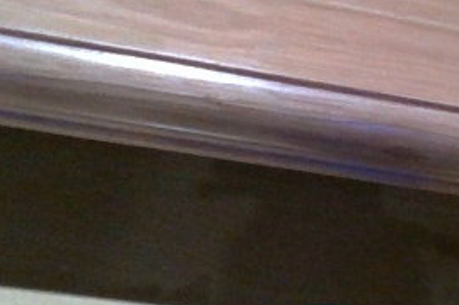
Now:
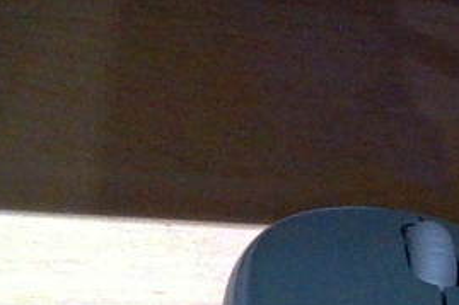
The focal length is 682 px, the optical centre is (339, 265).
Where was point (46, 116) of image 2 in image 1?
[158, 251]
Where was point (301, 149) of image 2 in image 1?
[314, 276]
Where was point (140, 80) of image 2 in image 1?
[216, 232]
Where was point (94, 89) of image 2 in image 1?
[187, 236]
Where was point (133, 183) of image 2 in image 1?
[210, 291]
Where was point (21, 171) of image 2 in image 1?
[143, 281]
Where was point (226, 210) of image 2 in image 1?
out of view
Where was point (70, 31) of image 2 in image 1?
[174, 201]
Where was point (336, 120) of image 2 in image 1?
[338, 260]
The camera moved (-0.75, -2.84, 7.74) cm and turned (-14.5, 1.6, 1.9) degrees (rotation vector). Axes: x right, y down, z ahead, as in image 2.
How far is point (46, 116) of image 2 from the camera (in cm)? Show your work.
In image 1: (158, 251)
Lens distortion: small
Corrected for the turn = (158, 251) rotated by (14.5, -1.6, -1.9) degrees = (127, 80)
Shift in x = 127 - 46 = 81 px
Pixels from centre = 127 - 339 = -212 px
Depth = (focal length · move right - pixels from centre · move ahead) / shift = (682 · (-0.75) - (-212) · 7.74) / 81 = (-511.5 - (-1640.88)) / 81 = 1129.38 / 81 = 13.9 cm
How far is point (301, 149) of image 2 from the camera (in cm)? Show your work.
In image 1: (314, 276)
Lens distortion: small
Corrected for the turn = (314, 276) rotated by (14.5, -1.6, -1.9) degrees = (291, 101)
Shift in y = 101 - 149 = -48 px
Pixels from centre = 101 - 265 = -164 px
Depth = (focal length · move down - pixels from centre · move ahead) / shift = (682 · (-2.84) - (-164) · 7.74) / (-48) = (-1936.88 - (-1269.36)) / (-48) = -667.52 / (-48) = 13.9 cm
